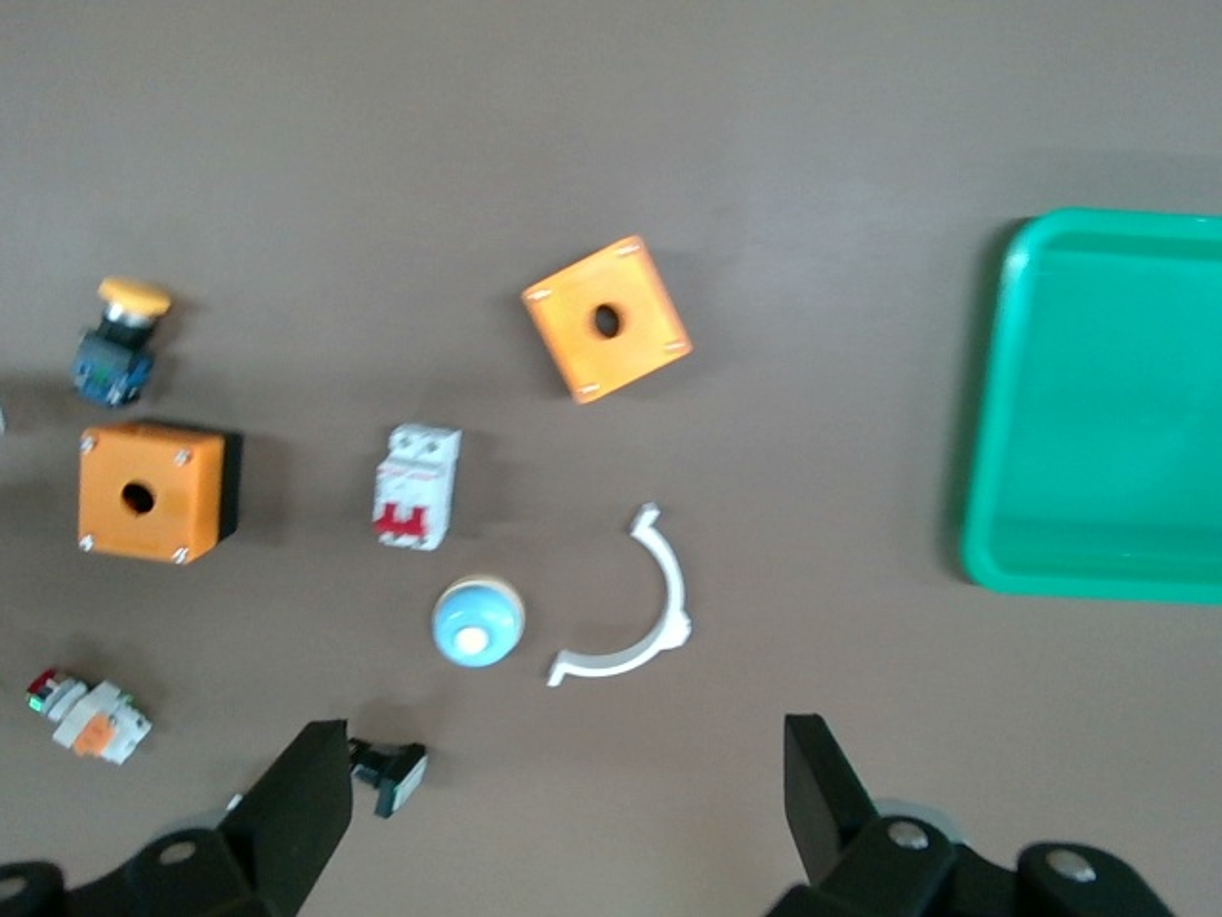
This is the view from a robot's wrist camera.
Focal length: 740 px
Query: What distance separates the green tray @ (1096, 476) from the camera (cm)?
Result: 54 cm
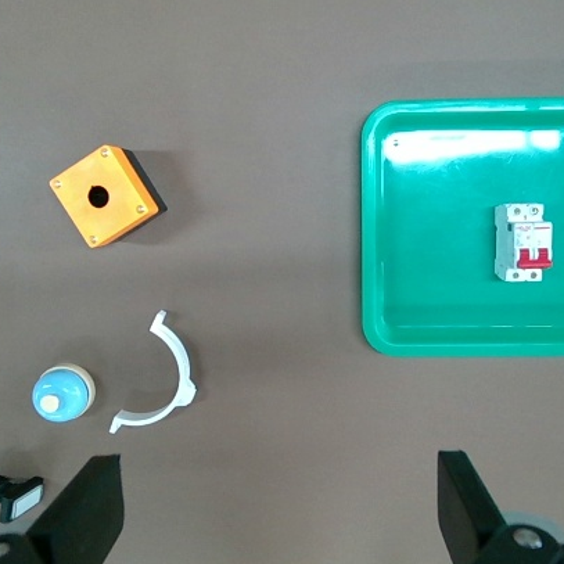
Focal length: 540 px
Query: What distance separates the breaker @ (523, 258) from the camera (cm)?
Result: 51 cm
